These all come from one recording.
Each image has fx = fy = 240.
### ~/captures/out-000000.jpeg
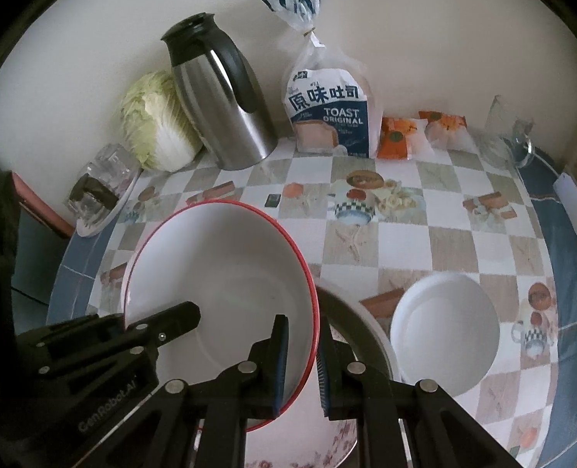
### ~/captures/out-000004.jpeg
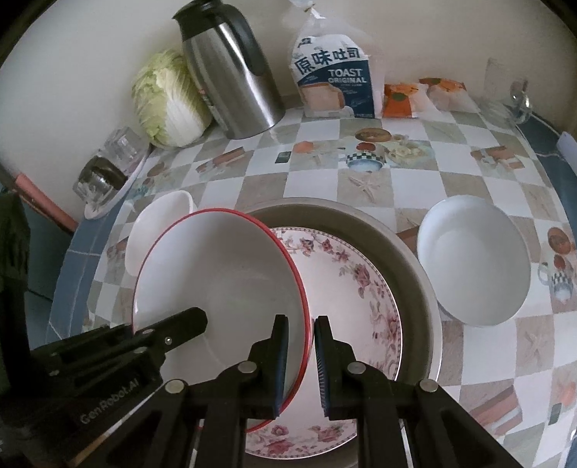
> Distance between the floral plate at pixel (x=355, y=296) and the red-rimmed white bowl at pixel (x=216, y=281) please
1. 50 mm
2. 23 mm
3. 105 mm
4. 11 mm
3. 105 mm
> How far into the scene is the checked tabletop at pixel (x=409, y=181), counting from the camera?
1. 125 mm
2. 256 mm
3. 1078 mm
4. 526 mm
2. 256 mm
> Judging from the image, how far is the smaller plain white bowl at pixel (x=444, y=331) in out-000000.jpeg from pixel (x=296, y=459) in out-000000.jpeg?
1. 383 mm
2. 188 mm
2. 188 mm
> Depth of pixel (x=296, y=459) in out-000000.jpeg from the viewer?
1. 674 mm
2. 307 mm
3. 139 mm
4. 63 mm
3. 139 mm
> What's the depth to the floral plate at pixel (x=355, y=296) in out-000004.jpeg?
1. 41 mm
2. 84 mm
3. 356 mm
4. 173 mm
4. 173 mm
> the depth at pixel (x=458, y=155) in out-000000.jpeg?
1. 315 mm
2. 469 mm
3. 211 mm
1. 315 mm
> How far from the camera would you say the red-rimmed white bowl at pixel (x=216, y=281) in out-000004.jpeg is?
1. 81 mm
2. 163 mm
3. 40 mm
2. 163 mm
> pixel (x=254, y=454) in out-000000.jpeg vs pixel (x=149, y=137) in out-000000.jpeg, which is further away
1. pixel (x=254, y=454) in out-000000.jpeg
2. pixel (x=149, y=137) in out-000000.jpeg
2. pixel (x=149, y=137) in out-000000.jpeg
